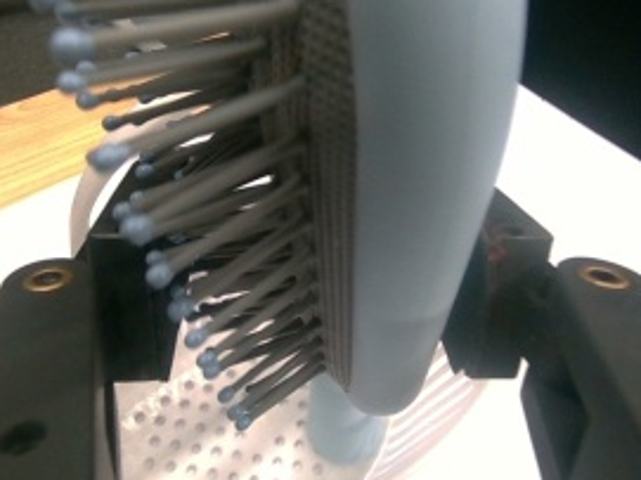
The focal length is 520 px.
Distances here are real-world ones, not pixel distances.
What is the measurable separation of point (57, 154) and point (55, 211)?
0.200ft

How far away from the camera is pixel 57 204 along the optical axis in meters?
0.26

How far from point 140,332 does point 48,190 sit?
0.22 meters

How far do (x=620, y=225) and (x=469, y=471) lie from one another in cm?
20.9

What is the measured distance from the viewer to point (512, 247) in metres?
0.08

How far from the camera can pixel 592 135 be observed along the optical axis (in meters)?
0.41

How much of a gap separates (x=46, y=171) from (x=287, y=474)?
218 millimetres

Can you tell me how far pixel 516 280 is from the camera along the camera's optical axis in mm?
85

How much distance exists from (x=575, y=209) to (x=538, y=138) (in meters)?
0.07

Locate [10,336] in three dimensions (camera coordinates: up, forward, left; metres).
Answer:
(-0.013, 0.064, 0.041)

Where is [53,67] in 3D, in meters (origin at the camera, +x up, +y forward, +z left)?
(0.466, 1.309, 0.721)

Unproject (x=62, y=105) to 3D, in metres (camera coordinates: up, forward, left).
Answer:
(0.091, 0.328, 0.174)

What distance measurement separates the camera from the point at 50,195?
0.26m

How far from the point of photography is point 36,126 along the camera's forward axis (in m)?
0.31

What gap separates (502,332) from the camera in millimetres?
88

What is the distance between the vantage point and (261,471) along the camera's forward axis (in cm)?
20.2

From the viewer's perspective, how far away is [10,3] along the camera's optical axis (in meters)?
1.44

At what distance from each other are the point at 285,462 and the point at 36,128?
0.25m
